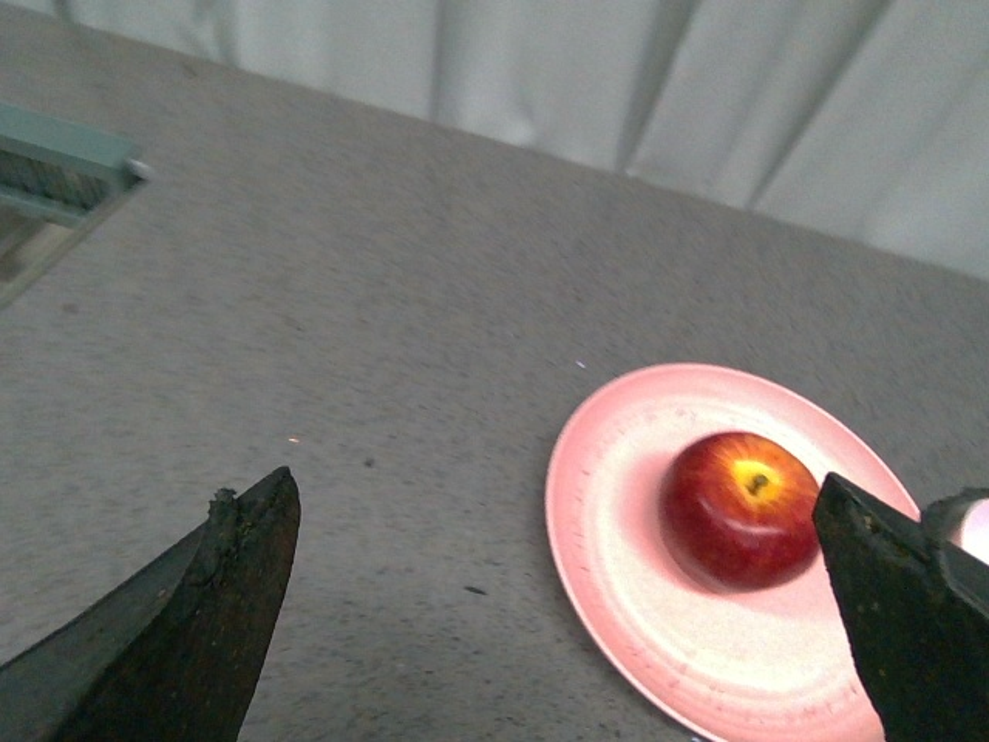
I'd like to know the width of the apple.
7.6 centimeters
If I drew a straight line from the plate at (618, 586) to the apple at (740, 509), how long would it be?
8.0 centimeters
Find the distance between the plate and the camera.
32.7 centimeters
